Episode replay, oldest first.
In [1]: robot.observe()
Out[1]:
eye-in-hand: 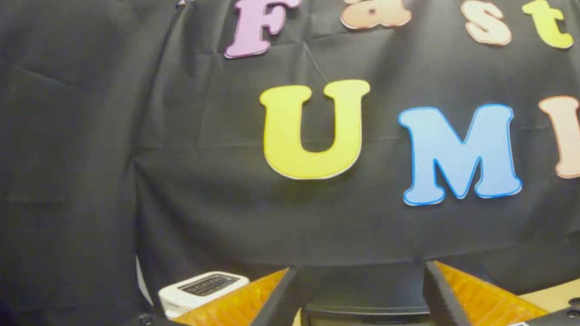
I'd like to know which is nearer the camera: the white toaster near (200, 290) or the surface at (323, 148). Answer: It looks like the white toaster near (200, 290) is nearer.
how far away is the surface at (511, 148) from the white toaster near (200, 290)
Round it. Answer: Just about 95cm.
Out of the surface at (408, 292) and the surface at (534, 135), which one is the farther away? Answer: My answer is the surface at (534, 135).
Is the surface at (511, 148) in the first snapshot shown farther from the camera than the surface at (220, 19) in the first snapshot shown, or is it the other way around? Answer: The surface at (220, 19) in the first snapshot shown is deeper.
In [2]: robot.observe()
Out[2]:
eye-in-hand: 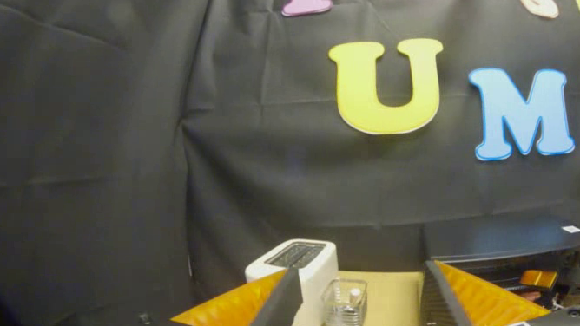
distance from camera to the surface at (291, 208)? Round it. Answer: 82cm from the camera.
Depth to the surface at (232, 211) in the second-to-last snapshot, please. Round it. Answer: 85cm from the camera.
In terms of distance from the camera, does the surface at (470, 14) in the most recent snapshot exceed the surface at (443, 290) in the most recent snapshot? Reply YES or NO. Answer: YES
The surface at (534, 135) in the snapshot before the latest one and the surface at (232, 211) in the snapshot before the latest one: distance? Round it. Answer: ~100cm
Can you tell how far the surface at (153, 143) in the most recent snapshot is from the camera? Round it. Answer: Its depth is about 76cm.
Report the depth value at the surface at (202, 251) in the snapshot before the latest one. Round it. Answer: I'd say 87cm.
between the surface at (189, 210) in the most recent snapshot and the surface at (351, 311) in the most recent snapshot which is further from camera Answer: That would be the surface at (189, 210) in the most recent snapshot.
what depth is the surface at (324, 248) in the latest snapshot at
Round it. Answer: The surface at (324, 248) in the latest snapshot sits about 58cm away.
